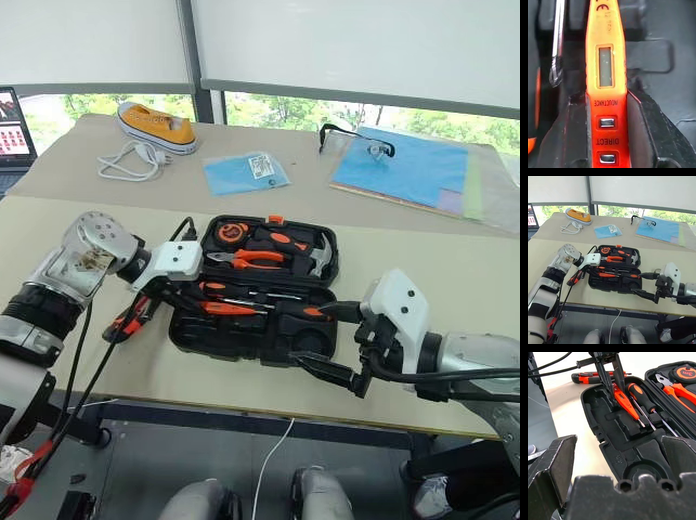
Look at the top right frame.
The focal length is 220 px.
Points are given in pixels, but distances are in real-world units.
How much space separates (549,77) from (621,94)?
0.122 feet

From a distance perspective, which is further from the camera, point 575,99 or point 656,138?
point 575,99

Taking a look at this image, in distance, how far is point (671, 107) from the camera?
120 mm

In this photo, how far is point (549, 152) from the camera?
60 mm

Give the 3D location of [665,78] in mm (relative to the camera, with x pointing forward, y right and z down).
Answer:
(122, 28, -3)

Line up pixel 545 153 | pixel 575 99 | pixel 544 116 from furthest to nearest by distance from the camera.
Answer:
pixel 544 116 > pixel 575 99 > pixel 545 153

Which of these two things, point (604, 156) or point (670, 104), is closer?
point (604, 156)

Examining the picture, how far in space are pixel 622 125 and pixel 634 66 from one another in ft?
0.138

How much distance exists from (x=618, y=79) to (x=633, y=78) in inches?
1.15

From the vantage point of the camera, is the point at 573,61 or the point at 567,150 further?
the point at 573,61

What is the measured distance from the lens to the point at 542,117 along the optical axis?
0.358 ft

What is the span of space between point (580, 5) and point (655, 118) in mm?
70

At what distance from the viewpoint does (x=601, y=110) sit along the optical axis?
89 mm

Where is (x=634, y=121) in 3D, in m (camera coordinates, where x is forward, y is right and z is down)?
(0.080, 0.008, 0.013)

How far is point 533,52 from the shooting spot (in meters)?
0.105

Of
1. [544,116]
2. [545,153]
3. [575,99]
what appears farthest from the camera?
[544,116]

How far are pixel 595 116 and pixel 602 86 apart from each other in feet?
0.040

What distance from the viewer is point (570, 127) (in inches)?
2.72

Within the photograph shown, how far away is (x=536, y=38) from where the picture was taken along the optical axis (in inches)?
4.31

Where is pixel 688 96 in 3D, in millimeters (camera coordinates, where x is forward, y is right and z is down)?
(121, 40, 7)

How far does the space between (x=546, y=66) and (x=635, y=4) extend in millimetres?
54

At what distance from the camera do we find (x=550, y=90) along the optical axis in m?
0.110

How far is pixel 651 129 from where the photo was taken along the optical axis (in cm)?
6.9
